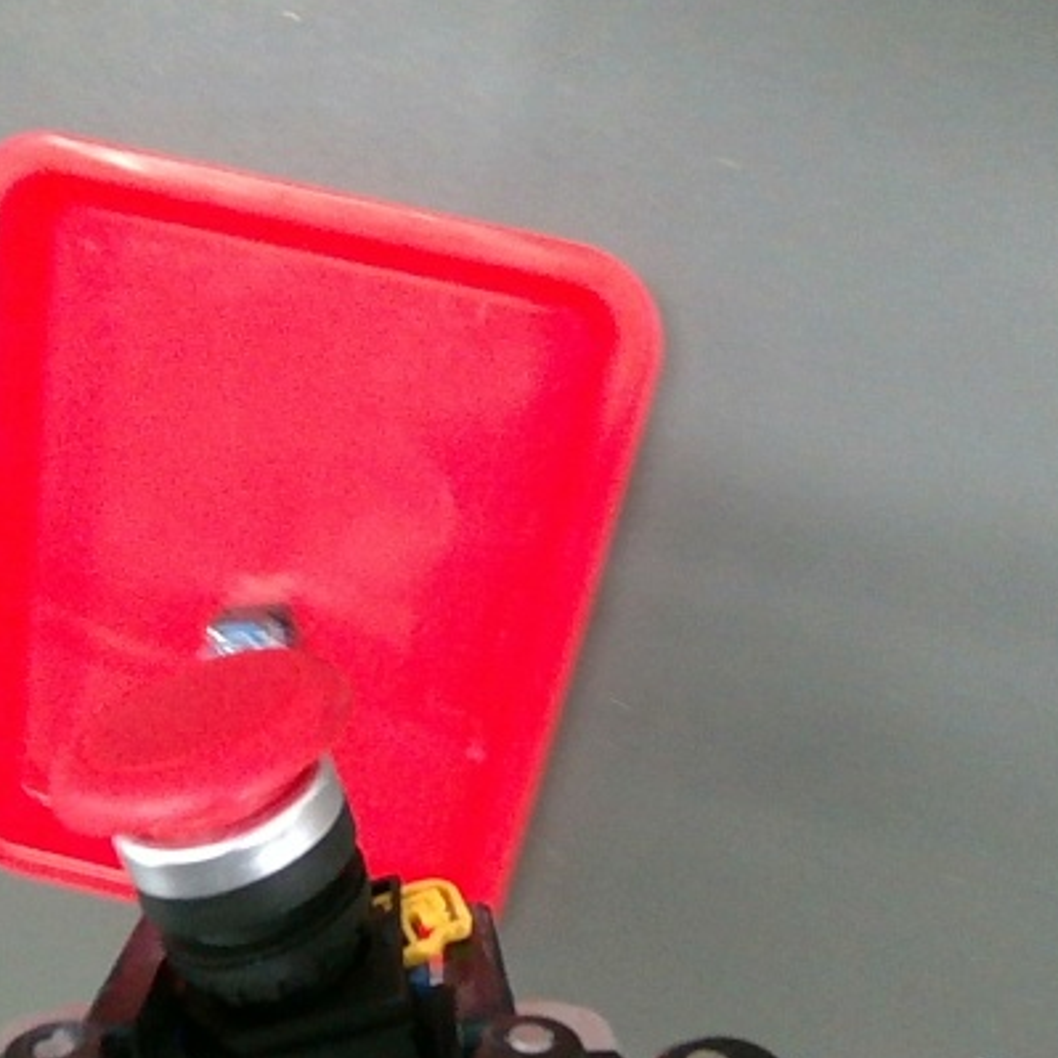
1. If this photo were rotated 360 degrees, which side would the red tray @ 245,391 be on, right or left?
left
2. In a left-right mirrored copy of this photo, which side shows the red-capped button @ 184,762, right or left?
right
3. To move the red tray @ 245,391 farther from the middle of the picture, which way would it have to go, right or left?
left
